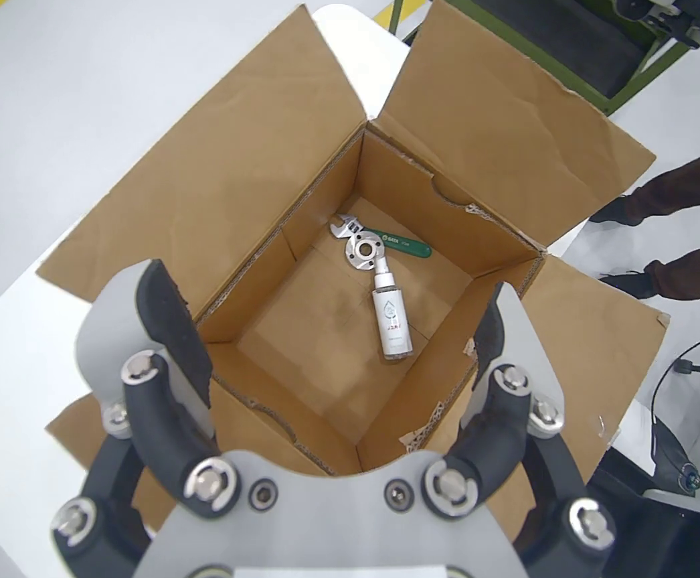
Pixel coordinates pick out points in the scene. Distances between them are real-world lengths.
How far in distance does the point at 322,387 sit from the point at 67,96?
1527 millimetres

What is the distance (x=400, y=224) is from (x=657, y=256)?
4.345 feet

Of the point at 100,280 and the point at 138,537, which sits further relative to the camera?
the point at 100,280

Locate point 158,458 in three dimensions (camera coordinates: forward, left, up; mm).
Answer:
(62, 38, -34)

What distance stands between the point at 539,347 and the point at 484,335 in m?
0.018

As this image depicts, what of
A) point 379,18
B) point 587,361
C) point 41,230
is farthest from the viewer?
point 379,18

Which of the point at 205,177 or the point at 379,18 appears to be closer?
the point at 205,177

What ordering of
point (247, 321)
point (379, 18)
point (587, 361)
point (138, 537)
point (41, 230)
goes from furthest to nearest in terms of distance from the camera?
1. point (379, 18)
2. point (41, 230)
3. point (247, 321)
4. point (587, 361)
5. point (138, 537)

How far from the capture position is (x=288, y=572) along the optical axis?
5.1 centimetres

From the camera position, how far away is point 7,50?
1087mm

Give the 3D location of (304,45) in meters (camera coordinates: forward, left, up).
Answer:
(0.261, 0.039, 0.214)

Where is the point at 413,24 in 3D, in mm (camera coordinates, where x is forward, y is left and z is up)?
(1261, -271, 1115)

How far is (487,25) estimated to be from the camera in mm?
752

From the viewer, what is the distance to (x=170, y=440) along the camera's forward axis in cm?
6.4

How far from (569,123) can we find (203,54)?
1.450m

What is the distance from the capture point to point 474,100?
10.76 inches

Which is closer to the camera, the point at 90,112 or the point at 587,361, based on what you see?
the point at 587,361

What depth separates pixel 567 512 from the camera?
0.069m

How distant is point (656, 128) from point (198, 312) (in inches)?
74.40

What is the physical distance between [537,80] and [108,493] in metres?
0.344

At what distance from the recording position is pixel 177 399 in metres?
0.076

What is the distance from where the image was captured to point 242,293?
33.5 cm

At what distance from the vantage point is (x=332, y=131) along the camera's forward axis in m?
0.305
